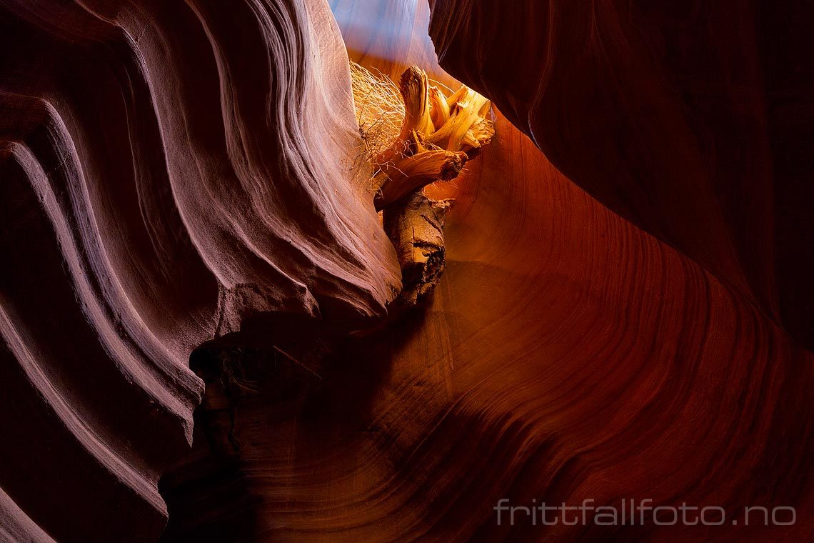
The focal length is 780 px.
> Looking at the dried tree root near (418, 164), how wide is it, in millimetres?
484
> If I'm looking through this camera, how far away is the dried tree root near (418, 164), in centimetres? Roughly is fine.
370
